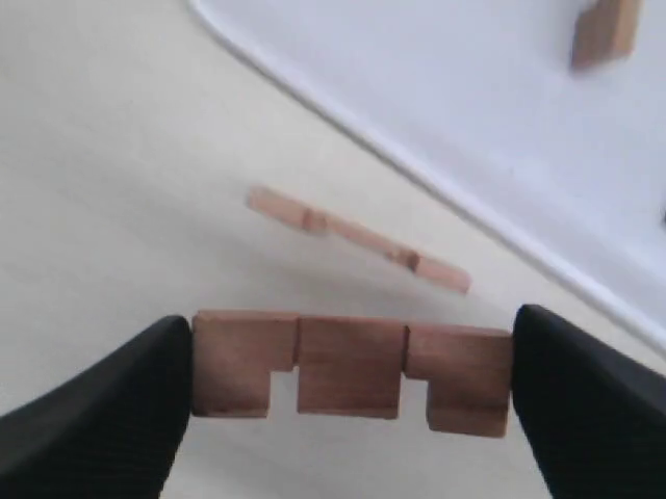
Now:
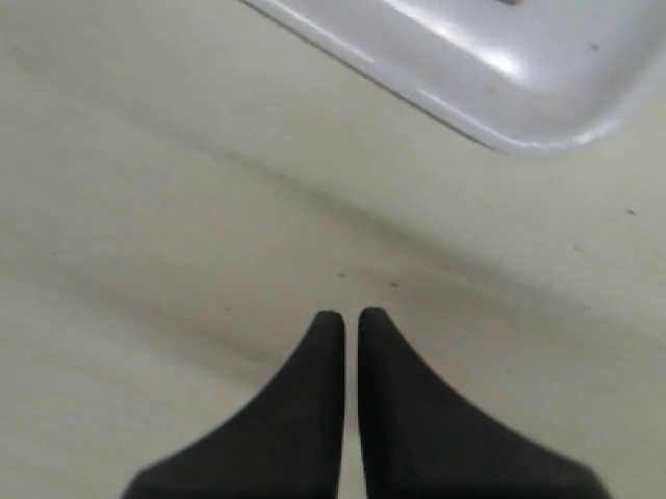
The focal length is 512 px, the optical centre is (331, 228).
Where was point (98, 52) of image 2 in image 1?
[366, 251]
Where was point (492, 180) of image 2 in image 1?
out of view
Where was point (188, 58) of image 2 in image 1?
[450, 263]
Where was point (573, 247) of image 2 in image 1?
out of view
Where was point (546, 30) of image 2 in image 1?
out of view
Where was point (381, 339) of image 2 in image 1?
on the gripper
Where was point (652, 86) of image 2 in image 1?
out of view
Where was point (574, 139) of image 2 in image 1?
out of view
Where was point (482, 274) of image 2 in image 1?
out of view
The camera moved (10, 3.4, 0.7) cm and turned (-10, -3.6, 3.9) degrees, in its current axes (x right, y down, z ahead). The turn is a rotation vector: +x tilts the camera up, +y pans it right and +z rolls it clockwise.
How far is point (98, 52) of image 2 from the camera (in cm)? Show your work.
Same point in image 1: (366, 251)
Lens distortion: small
With the camera's turn undone = (366, 251) rotated by (10, 3.6, -3.9) degrees = (397, 158)
Disparity in x = 397 − 98 = 299 px
Pixels from centre = 397 − 331 = 66 px
Depth = (focal length × move right − pixels from centre × move ahead) ÷ disparity = (512 × 10 − 66 × 0.7) ÷ 299 = (5120 − 46.2) ÷ 299 = 5073.8 ÷ 299 = 17.0 cm
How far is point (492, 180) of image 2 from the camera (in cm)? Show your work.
Same point in image 1: out of view, so can't triangulate
Estimated depth ≈ 17.8 cm
